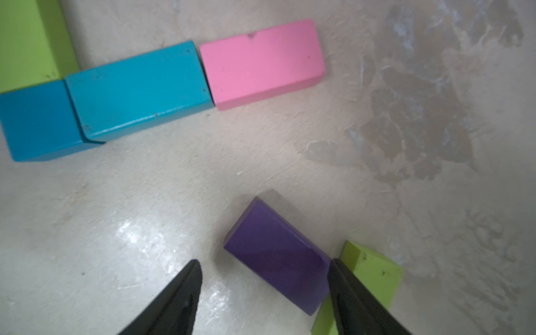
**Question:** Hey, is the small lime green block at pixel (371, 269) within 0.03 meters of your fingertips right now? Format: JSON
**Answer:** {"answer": false}

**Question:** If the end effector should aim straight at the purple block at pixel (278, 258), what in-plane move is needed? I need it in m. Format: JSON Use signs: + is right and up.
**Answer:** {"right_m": 0.007, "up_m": 0.002}

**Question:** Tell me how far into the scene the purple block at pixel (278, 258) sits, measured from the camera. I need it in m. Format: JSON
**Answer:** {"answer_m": 0.100}

